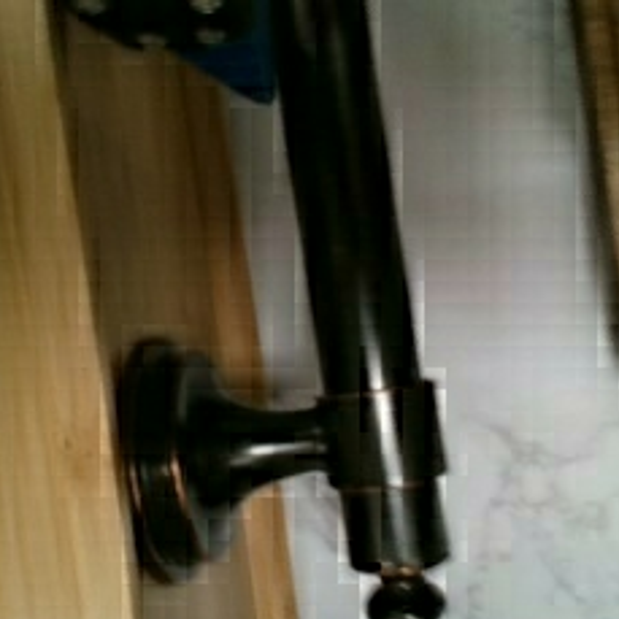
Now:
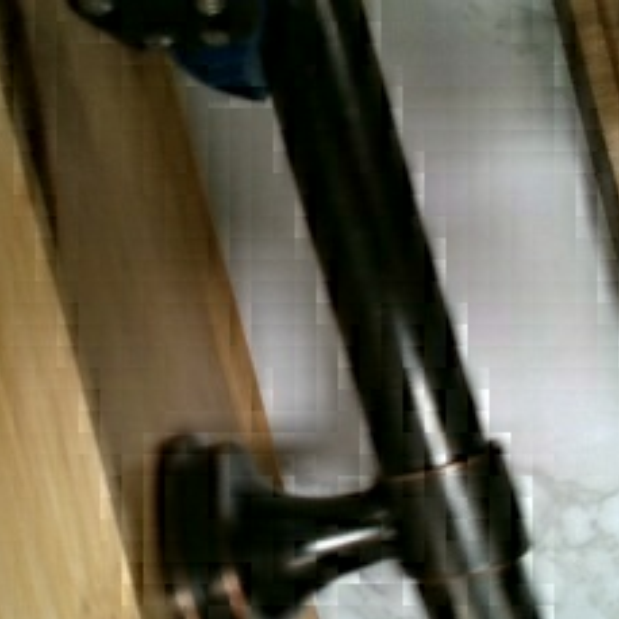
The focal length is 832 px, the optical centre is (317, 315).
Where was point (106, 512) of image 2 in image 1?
[91, 370]
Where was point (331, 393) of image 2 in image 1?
hidden
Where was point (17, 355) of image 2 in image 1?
[34, 235]
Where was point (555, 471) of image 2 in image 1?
[520, 433]
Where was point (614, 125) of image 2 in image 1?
[608, 115]
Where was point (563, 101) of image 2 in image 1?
[567, 101]
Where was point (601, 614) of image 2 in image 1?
[549, 570]
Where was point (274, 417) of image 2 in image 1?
[272, 356]
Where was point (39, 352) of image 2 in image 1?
[51, 235]
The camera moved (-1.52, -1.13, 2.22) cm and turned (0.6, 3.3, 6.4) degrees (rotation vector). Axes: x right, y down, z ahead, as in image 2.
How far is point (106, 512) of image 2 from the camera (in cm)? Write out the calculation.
Same point in image 1: (91, 370)
Lens distortion: small
Without the rotation = (91, 370) rotated by (-0.6, -3.3, -6.4) degrees = (47, 408)
Parallax in y = 408 − 512 = -104 px
Pixels from centre = 408 − 315 = 93 px
Depth = (focal length × move down − pixels from centre × move ahead) ÷ parallax = (832 × (-1.13) − 93 × 2.22) ÷ (-104) = (-940.16 − 206.46) ÷ (-104) = -1146.62 ÷ (-104) = 11.0 cm
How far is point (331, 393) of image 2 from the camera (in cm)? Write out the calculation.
Same point in image 1: hidden, so can't triangulate
Depth by eye ≈ 23.7 cm
